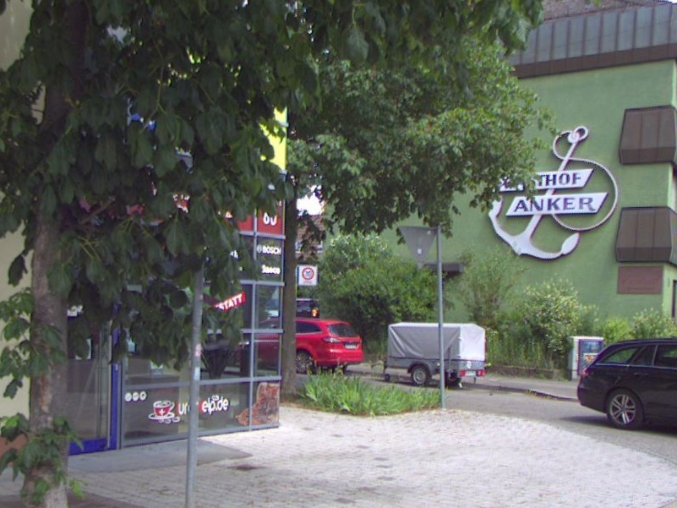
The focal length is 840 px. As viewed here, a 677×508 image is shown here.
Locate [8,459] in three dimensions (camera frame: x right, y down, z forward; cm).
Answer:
(-244, 146, 584)

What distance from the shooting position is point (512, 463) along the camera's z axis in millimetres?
10088

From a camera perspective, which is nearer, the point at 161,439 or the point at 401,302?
the point at 161,439

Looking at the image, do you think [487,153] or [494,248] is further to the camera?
[494,248]

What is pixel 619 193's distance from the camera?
1083 inches

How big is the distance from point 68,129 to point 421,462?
235 inches

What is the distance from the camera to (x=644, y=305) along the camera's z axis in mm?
26987

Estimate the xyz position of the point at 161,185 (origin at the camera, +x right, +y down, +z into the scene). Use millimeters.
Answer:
(-1144, -433, 5385)

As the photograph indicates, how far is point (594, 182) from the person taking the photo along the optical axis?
27829 mm

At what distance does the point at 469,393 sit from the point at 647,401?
16.7ft

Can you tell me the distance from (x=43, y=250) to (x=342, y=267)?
2289cm

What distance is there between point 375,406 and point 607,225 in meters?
15.8

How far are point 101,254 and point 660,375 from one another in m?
10.4

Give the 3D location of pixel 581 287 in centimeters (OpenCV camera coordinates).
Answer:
(667, 99, 2509)

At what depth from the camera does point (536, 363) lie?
2401cm

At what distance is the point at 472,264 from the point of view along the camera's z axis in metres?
27.0

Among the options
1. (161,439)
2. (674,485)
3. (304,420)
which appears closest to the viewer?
(674,485)

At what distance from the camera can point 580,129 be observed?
91.9 feet

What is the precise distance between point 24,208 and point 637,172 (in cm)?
2422

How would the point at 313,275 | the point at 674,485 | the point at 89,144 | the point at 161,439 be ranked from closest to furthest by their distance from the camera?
the point at 89,144 < the point at 674,485 < the point at 161,439 < the point at 313,275

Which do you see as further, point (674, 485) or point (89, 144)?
point (674, 485)

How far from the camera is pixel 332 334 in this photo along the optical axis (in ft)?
74.9

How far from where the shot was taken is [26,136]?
564 cm
